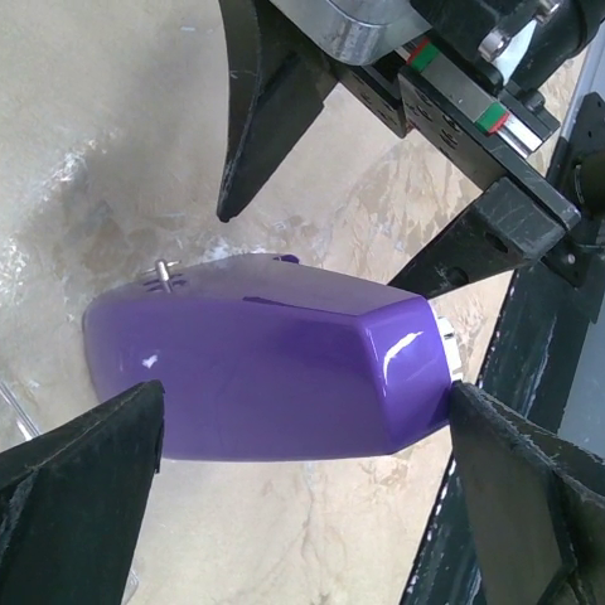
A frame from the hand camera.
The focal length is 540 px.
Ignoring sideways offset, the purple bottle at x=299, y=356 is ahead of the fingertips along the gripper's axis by 0.011 m.
